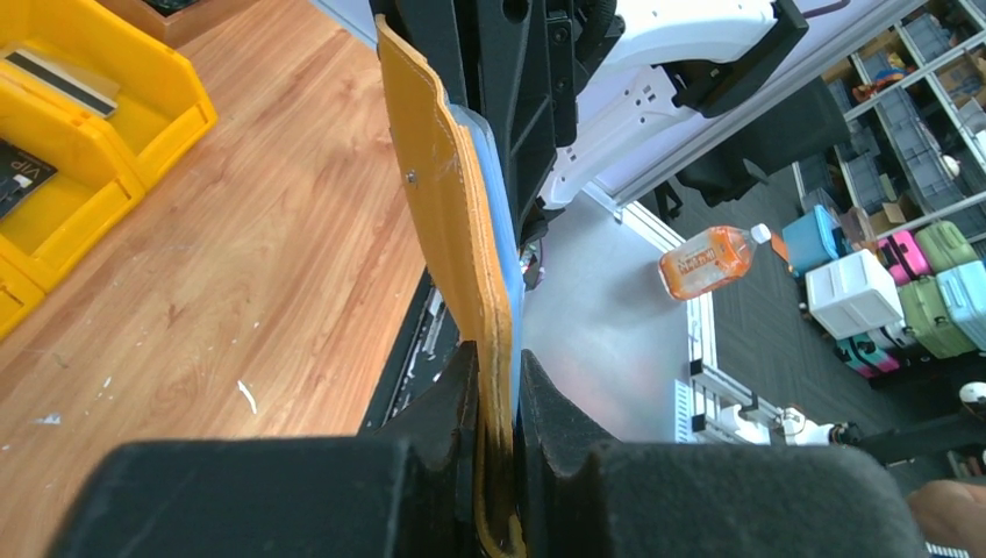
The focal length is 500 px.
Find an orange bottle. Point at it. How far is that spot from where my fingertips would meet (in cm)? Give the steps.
Where the fingertips would meet: at (499, 346), depth ≈ 14.9 cm
Orange bottle: at (709, 260), depth ≈ 89.6 cm
Ahead = object depth - fingertip depth = 89.6 - 14.9 = 74.7 cm
Right of the fingertips ≈ 37.3 cm
Down from the fingertips ≈ -6.0 cm
Distance = √(ahead² + right² + down²) = √(74.7² + 37.3² + (-6.0)²) = 83.7 cm
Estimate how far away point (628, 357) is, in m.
0.82
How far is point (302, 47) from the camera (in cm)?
68.3
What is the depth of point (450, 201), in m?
0.13
